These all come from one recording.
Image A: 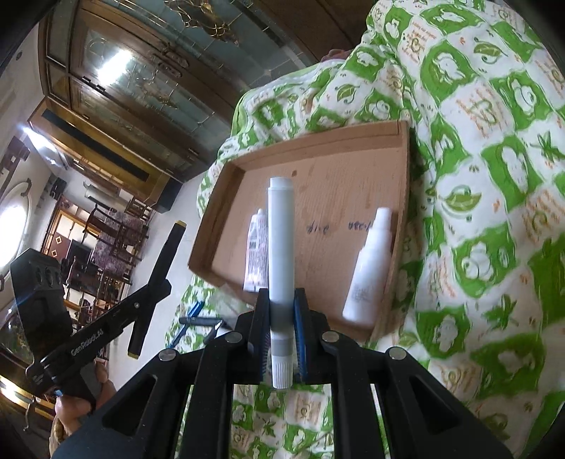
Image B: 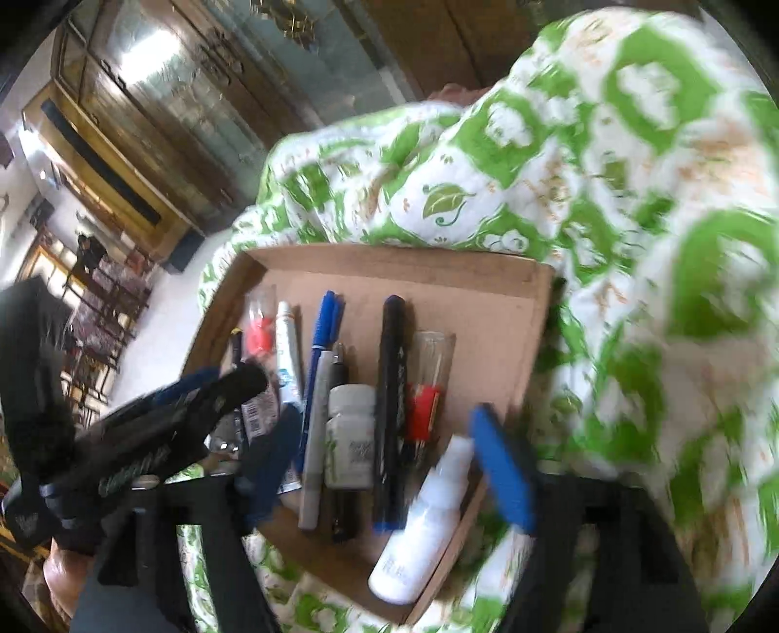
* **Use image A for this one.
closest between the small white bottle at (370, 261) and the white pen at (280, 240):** The white pen
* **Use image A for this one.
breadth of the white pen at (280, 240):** 0.013 m
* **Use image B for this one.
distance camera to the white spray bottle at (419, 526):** 0.116 m
